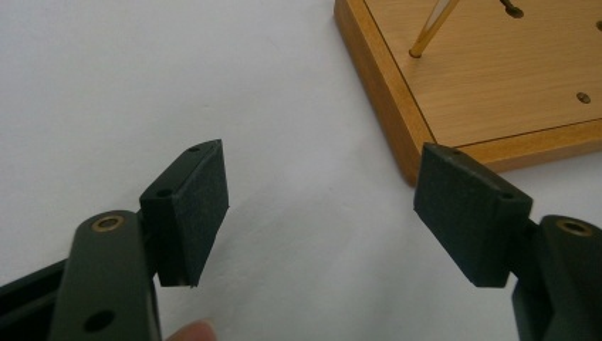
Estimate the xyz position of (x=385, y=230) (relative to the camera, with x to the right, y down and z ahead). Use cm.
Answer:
(3.4, 2.4, 12.3)

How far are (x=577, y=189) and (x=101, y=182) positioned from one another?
207 millimetres

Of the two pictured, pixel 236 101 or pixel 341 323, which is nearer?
pixel 341 323

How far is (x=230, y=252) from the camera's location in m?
0.112

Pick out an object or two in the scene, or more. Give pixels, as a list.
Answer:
- brass pin (433,27)

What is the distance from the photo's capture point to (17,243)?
0.106 meters

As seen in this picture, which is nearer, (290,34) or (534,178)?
(534,178)

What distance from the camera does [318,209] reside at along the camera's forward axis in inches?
4.89

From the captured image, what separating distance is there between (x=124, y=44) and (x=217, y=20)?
49 mm

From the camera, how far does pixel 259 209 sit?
4.76 inches

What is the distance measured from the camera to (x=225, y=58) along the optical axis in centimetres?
15.4

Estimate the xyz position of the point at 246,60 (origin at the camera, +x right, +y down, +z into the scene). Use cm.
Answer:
(-2.8, -5.6, 15.6)

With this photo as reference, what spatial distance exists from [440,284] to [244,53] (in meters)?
0.138

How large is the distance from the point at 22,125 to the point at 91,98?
0.028m

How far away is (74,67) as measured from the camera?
0.467 ft

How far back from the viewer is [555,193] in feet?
0.459

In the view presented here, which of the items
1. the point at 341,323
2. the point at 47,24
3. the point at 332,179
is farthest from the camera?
the point at 47,24

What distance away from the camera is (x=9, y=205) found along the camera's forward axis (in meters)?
0.112
